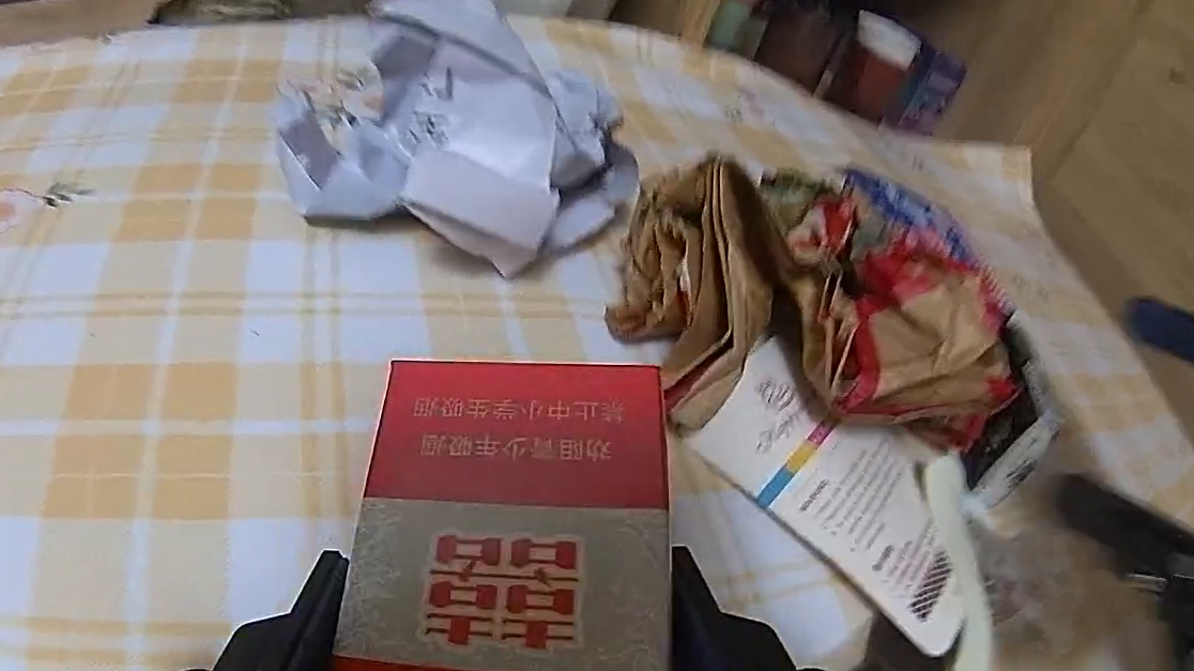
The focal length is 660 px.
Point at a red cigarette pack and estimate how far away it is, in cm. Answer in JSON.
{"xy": [502, 652], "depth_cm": 9.8}
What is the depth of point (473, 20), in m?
0.180
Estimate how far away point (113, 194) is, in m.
0.205
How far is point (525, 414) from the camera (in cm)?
12.4
